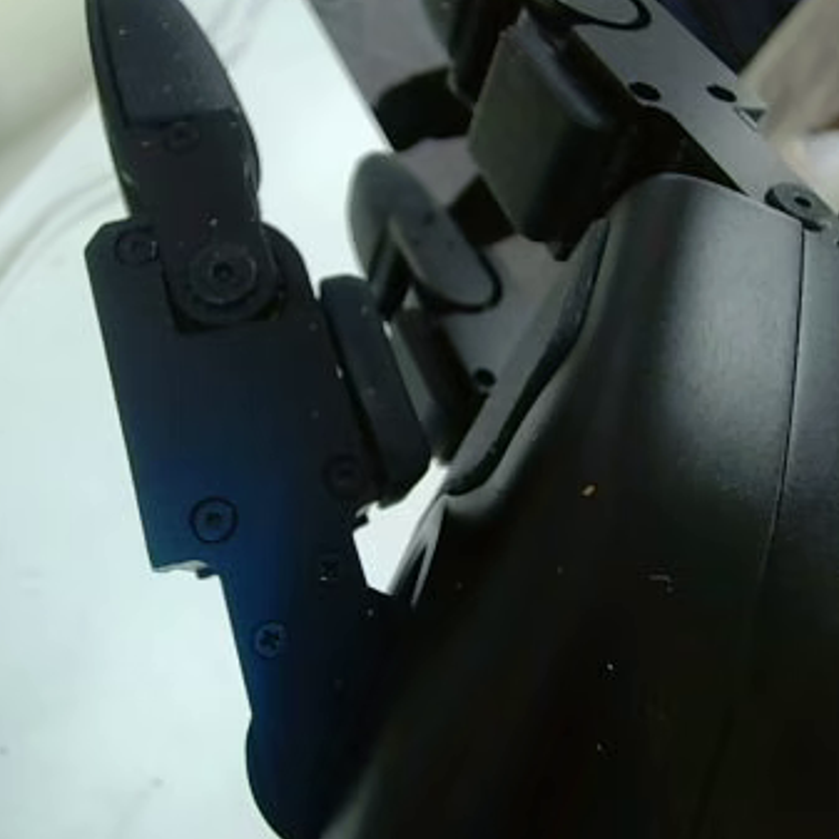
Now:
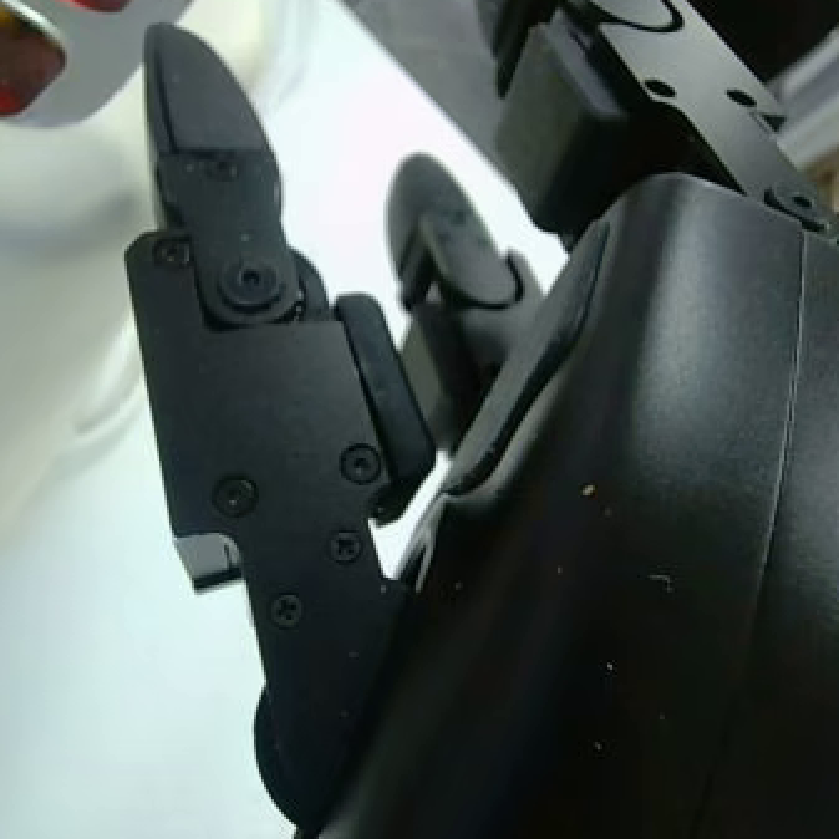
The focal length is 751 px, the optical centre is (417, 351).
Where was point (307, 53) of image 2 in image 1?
[254, 28]
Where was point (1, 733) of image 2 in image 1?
out of view
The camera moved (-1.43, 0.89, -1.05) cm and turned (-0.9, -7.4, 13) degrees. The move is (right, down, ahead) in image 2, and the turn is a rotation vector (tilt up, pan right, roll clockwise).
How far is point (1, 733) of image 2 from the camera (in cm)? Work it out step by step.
Same point in image 1: out of view, so can't triangulate
Depth by eye ≈ 21.6 cm
